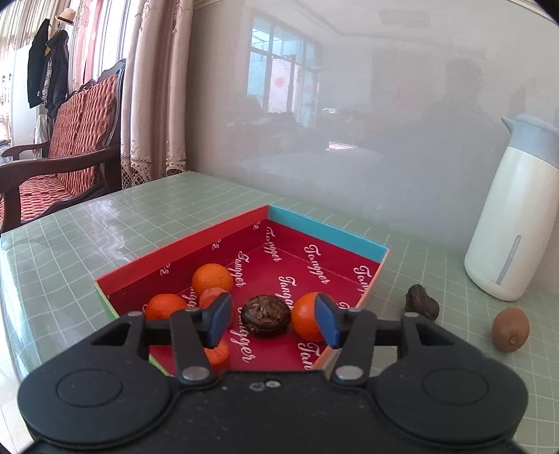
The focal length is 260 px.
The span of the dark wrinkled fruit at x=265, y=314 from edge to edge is 1.7 inches.
